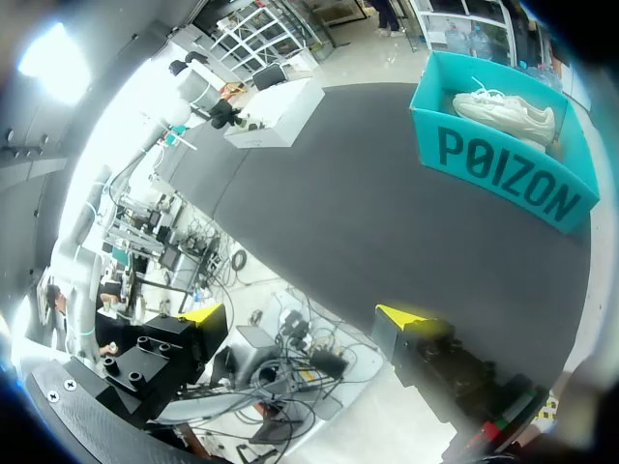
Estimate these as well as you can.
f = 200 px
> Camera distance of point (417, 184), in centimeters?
37 cm
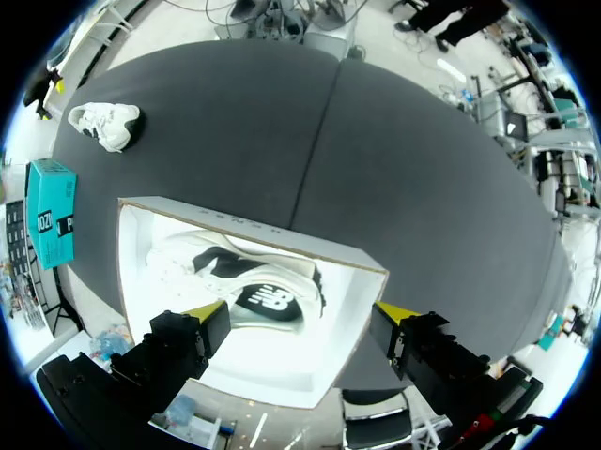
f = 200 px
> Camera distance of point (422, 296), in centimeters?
32 cm
